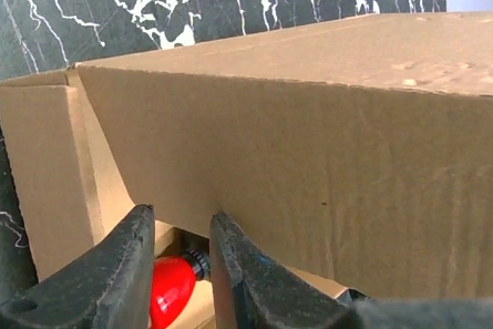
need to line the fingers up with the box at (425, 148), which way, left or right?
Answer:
right
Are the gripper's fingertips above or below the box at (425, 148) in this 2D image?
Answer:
below
